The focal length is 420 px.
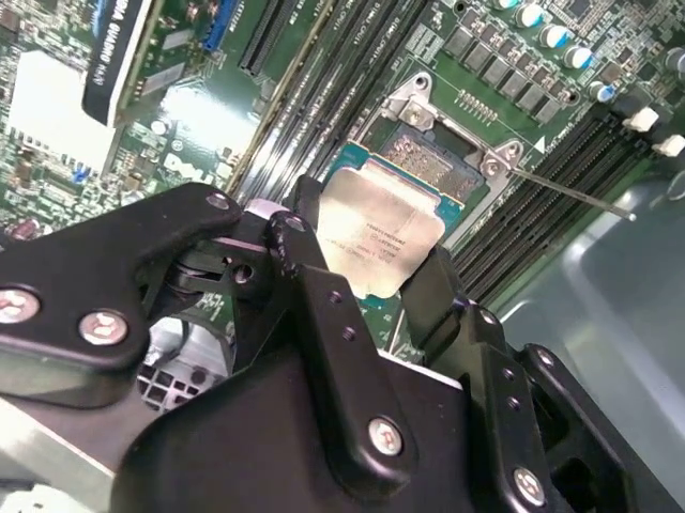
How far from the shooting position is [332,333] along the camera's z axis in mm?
76

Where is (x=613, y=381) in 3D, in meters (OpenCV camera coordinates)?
(0.113, 0.052, 0.173)

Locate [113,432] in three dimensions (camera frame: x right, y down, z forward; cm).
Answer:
(-3.1, 2.4, 5.7)

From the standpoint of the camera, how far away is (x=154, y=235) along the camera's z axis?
0.271 feet

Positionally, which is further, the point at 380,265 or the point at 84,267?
the point at 380,265

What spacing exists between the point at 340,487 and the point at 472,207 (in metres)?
0.183

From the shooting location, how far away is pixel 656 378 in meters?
0.159

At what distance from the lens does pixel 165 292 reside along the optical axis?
3.83 inches

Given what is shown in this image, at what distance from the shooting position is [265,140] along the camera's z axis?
0.670 ft

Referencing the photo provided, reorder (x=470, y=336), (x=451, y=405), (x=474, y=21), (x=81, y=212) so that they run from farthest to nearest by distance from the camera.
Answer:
1. (x=81, y=212)
2. (x=474, y=21)
3. (x=470, y=336)
4. (x=451, y=405)

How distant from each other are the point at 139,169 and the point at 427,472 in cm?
20.4

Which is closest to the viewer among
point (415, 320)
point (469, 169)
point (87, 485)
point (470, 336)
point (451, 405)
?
point (87, 485)

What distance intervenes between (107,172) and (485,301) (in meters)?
0.220

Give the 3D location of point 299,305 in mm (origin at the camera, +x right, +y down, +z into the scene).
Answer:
(-8, 10, 83)

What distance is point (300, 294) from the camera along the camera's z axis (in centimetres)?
8.4

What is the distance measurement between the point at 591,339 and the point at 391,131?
134 millimetres

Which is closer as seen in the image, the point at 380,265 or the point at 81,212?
the point at 380,265

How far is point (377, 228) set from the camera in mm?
141

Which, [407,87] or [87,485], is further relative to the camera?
[407,87]

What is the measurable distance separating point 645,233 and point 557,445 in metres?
0.147

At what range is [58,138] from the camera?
0.661 ft

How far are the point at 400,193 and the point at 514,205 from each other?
0.109 metres

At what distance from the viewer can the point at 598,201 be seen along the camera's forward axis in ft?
0.694
